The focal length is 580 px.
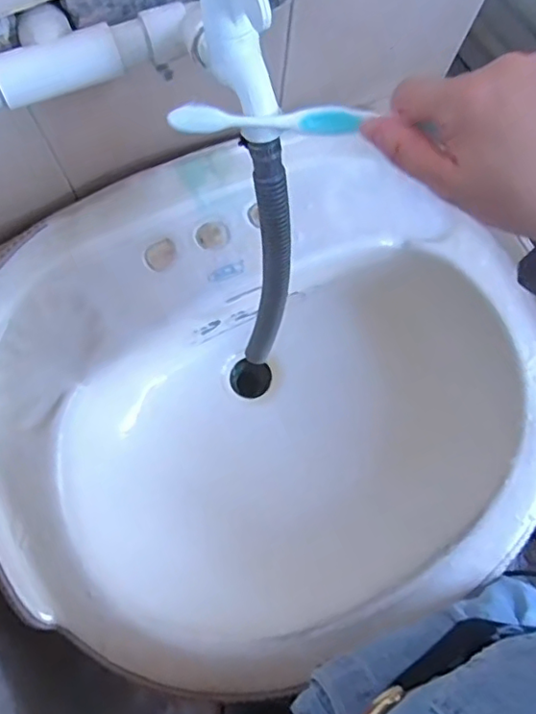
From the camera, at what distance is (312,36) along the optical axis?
17.36 inches

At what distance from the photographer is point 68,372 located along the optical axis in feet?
1.68

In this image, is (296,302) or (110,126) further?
(296,302)

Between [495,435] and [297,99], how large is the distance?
0.38 meters

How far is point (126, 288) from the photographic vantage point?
524 mm

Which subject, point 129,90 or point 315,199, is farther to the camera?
point 315,199

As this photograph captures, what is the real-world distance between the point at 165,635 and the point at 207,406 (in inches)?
9.36

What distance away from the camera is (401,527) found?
64.5 cm

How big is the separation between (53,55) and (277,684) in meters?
0.48

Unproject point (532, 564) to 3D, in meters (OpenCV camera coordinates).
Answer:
(0.270, 0.210, 0.620)

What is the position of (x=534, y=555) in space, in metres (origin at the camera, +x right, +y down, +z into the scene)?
(0.275, 0.203, 0.624)

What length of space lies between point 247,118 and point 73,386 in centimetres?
30.4

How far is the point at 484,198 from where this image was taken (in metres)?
0.27

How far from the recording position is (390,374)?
634mm

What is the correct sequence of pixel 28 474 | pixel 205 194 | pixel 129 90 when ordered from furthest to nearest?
pixel 205 194 > pixel 28 474 > pixel 129 90

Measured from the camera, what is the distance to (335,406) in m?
0.66

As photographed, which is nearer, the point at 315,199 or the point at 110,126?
the point at 110,126

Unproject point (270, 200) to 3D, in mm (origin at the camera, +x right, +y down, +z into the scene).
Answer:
(1, -96, 344)

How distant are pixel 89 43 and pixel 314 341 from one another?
40.5 cm

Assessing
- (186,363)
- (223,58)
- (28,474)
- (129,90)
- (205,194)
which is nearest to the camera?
(223,58)

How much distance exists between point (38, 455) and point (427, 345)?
0.39 metres

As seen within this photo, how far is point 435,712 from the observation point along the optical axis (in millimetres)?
267

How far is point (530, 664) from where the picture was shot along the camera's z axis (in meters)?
0.26
